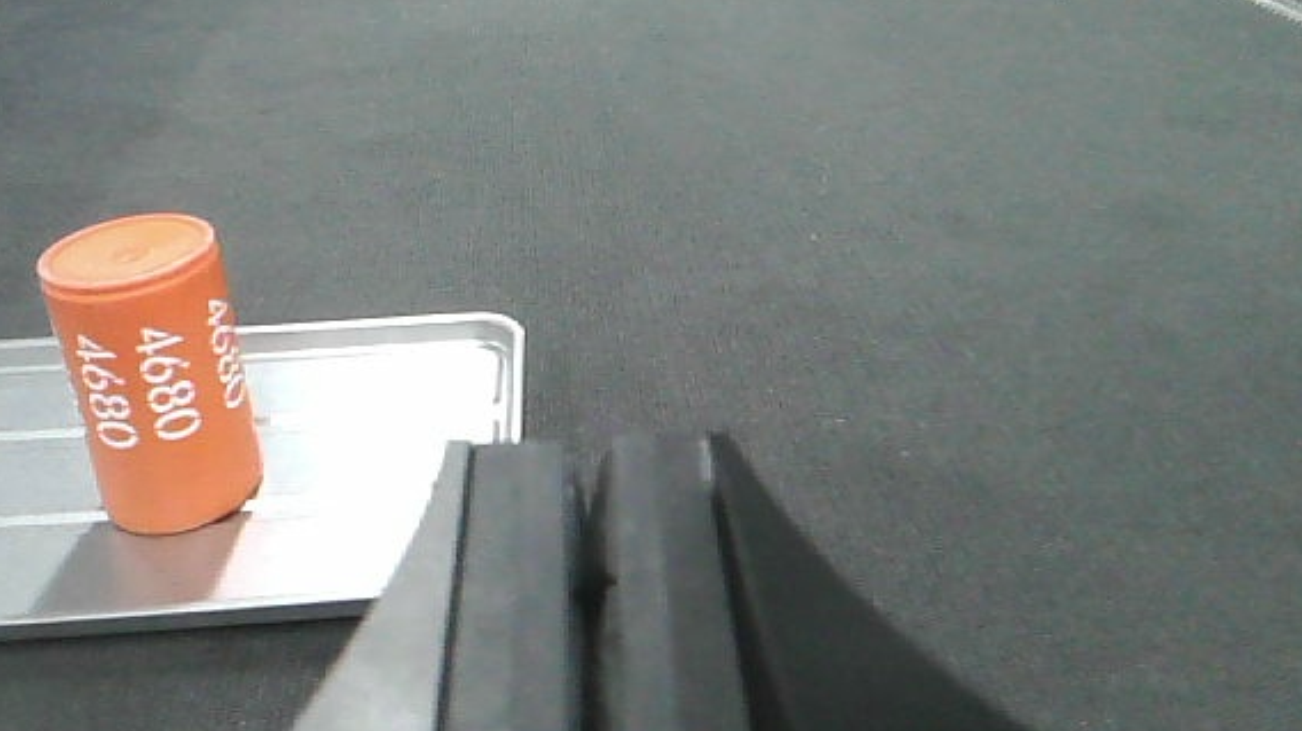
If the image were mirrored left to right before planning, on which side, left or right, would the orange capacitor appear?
right
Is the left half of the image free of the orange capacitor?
no
